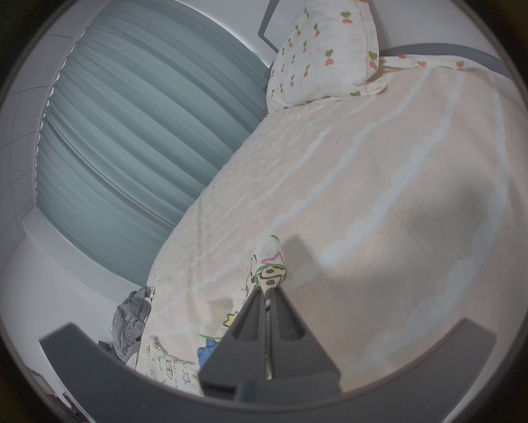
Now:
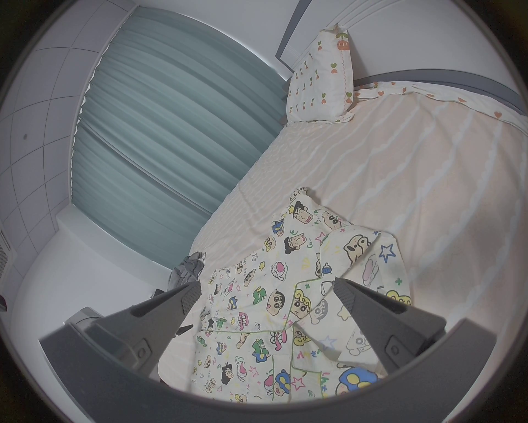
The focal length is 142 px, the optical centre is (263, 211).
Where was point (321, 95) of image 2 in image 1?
[326, 54]
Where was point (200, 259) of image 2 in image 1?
[147, 298]
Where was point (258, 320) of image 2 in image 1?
out of view
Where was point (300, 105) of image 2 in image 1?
[287, 82]
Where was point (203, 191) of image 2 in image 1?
[165, 200]
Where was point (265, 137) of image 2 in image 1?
[240, 135]
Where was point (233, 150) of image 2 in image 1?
[200, 150]
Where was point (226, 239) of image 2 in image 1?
[169, 286]
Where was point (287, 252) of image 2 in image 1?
out of view
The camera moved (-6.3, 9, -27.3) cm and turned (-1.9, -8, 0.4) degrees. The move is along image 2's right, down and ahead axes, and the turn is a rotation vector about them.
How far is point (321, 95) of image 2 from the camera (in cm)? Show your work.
In image 1: (326, 54)
Lens distortion: too large to triangulate
Depth ≈ 44.4 cm
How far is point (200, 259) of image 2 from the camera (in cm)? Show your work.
In image 1: (147, 298)
Lens distortion: too large to triangulate
Depth ≈ 84.7 cm
